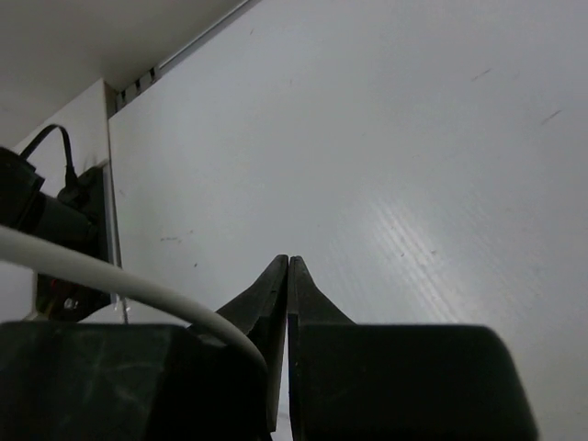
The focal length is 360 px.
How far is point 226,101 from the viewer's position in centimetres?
40.6

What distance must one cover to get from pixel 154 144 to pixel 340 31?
0.249 meters

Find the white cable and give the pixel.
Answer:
[110, 278]

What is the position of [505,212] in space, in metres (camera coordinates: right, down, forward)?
(0.130, -0.003, 0.228)

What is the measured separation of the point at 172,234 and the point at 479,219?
271 mm

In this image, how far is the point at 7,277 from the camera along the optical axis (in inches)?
17.76

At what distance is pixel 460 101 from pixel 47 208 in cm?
38.8

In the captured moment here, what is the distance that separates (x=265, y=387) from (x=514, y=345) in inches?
7.39

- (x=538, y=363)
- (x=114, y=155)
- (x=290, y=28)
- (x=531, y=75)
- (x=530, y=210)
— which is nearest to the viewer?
(x=538, y=363)

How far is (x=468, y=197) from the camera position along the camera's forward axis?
243mm

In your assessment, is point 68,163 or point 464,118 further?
point 68,163

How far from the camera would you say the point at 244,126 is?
0.374 metres

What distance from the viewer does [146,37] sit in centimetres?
54.0

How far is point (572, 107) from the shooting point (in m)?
0.238

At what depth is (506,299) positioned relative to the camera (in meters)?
0.208

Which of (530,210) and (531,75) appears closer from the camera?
(530,210)

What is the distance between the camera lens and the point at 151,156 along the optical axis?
426 mm

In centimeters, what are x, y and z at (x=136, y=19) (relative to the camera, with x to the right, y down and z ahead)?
(-24.1, -28.9, 51.9)
